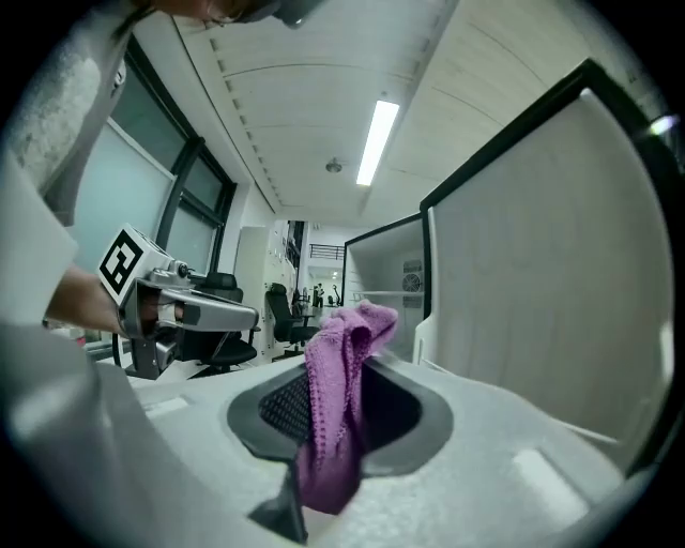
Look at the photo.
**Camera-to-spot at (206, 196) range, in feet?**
5.4 feet.

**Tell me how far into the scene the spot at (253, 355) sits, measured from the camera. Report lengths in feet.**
4.0 feet.

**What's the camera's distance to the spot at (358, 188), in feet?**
8.6 feet.

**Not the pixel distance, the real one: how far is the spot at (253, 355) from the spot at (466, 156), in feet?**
11.1 feet.

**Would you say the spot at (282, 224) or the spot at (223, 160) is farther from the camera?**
The spot at (282, 224).

